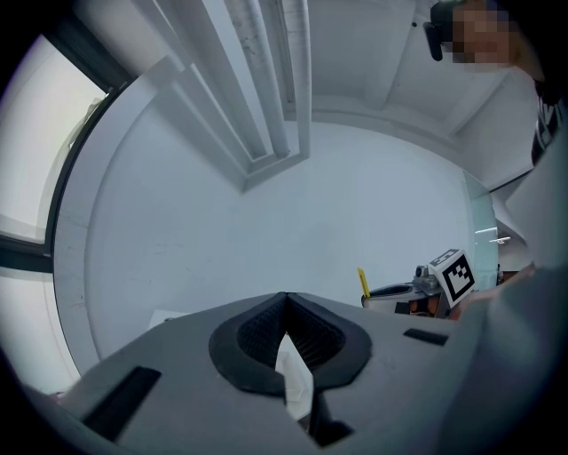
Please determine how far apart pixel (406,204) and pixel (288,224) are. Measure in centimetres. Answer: 101.9 centimetres
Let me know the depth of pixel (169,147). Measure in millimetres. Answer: 434 millimetres
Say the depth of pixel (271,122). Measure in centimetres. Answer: 79.9 centimetres
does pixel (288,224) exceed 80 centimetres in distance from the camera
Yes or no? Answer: yes
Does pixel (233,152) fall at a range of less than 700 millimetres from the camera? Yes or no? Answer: no
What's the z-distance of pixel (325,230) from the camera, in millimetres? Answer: 965 millimetres
